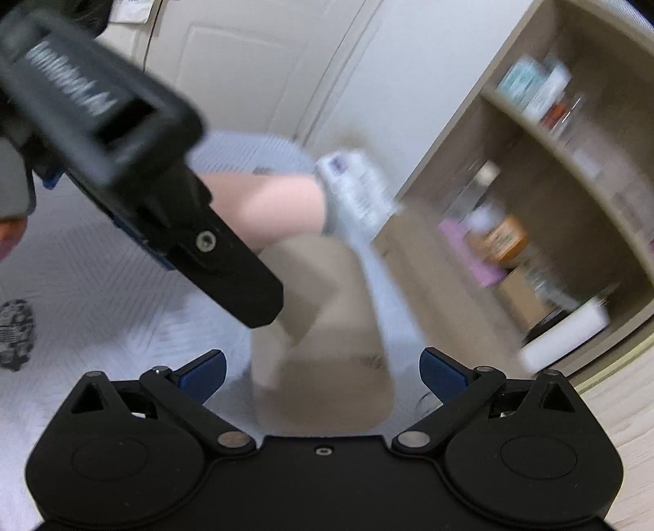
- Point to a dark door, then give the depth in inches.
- I don't see the dark door anywhere in the frame.
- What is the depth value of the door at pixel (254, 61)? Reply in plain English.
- From the viewpoint of this photo, the door at pixel (254, 61) is 38 inches away.
